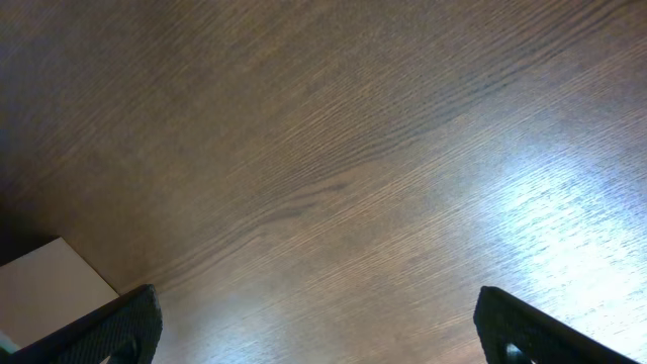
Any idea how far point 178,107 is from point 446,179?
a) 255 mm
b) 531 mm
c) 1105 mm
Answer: a
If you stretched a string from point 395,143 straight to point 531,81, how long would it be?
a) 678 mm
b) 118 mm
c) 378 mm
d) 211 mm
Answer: b
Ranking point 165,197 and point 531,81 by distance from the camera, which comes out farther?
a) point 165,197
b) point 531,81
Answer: a
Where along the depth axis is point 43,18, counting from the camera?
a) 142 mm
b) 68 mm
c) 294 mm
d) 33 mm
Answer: c
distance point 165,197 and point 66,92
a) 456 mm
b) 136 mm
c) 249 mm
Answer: b
